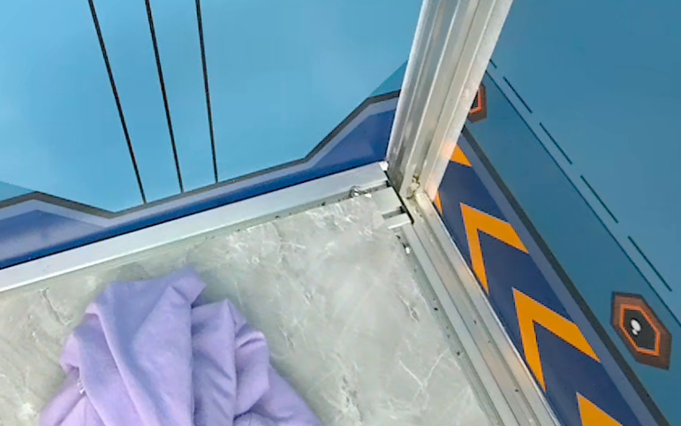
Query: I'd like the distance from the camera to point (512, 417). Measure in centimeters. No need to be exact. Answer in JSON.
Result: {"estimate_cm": 54}
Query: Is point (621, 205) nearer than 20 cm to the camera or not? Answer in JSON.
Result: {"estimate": false}
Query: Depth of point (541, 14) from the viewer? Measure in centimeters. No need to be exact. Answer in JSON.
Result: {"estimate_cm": 44}
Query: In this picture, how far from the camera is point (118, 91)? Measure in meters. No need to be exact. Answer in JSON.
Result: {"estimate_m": 0.43}
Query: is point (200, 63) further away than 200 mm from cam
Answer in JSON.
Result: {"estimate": true}
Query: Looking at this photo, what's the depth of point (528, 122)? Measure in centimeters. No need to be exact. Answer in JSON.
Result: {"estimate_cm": 49}
